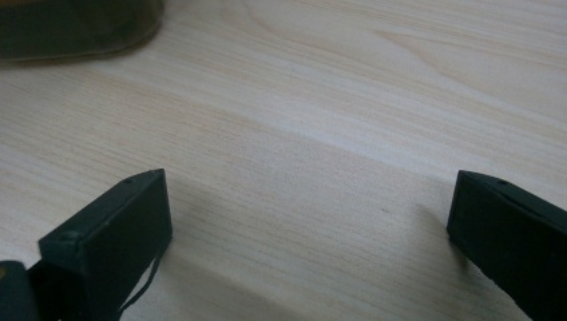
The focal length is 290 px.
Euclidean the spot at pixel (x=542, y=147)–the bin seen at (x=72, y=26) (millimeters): 196
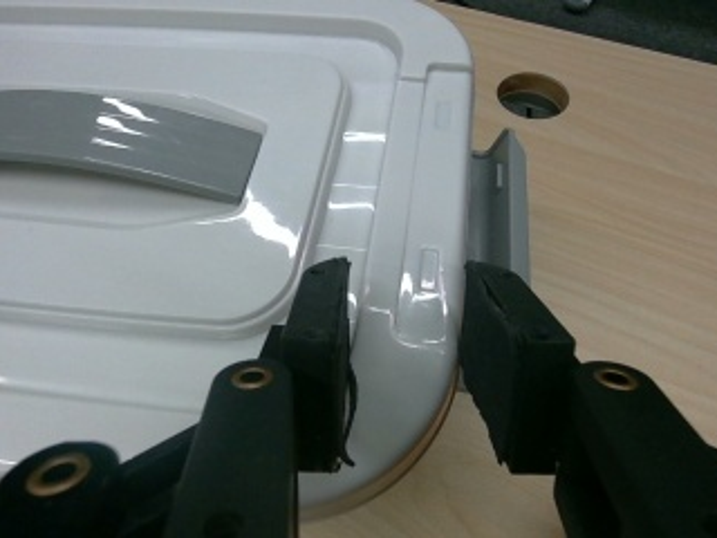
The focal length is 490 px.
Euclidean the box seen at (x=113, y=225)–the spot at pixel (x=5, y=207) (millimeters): 37
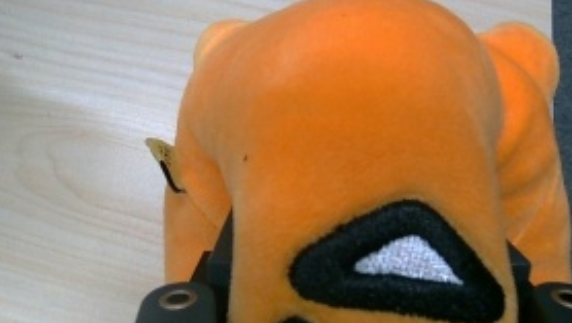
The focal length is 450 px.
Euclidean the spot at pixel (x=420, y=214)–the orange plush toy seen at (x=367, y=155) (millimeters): 12
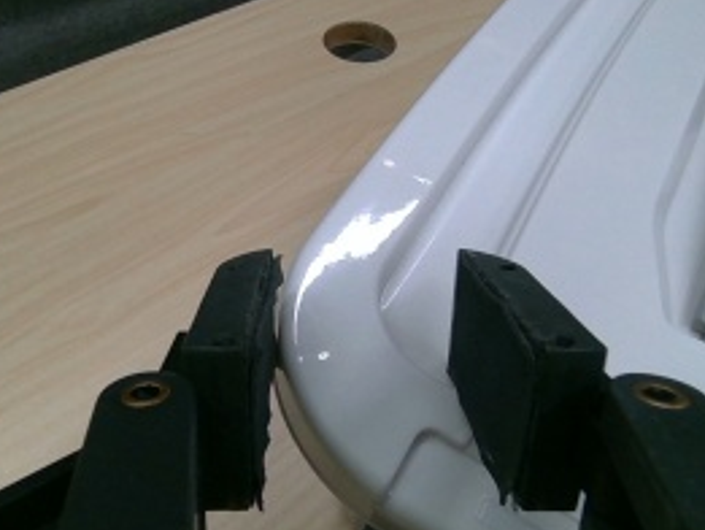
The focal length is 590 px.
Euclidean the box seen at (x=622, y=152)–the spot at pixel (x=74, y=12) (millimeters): 1693
